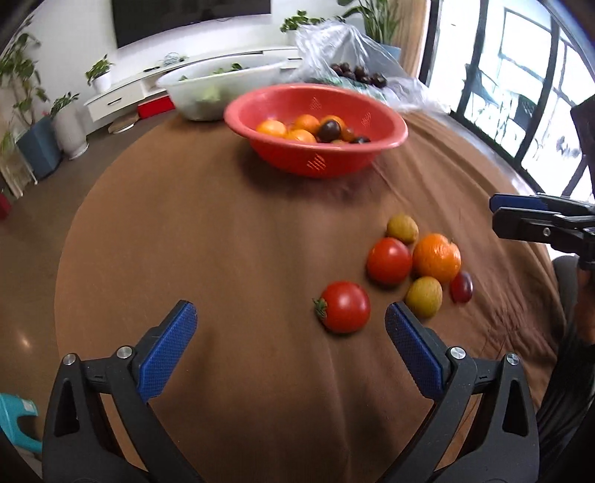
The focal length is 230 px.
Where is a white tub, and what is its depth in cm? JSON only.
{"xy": [201, 98], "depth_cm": 27.4}
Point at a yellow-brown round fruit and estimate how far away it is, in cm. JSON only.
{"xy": [424, 294], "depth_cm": 12.8}
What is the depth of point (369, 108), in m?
0.254
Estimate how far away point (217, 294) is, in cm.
15.2
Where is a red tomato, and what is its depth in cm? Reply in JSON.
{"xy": [344, 304], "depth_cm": 12.4}
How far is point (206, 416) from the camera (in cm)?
10.0
